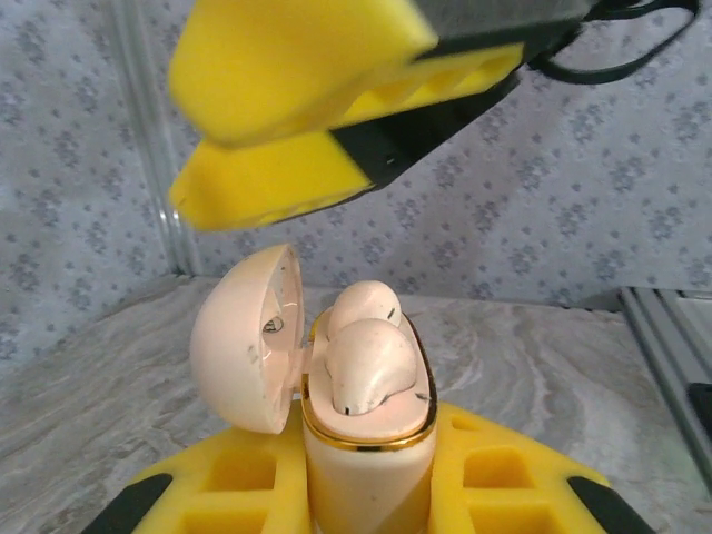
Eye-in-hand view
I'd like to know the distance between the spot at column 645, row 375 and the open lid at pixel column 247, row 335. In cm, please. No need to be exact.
52 cm
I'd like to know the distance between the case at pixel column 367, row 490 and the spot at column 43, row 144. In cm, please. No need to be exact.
67 cm
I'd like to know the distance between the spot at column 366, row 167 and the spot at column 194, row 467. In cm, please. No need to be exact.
11 cm
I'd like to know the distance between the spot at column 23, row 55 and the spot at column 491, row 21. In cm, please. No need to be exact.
67 cm
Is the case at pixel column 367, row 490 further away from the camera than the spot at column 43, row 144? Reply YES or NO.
NO
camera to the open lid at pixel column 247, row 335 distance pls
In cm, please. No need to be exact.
6 cm
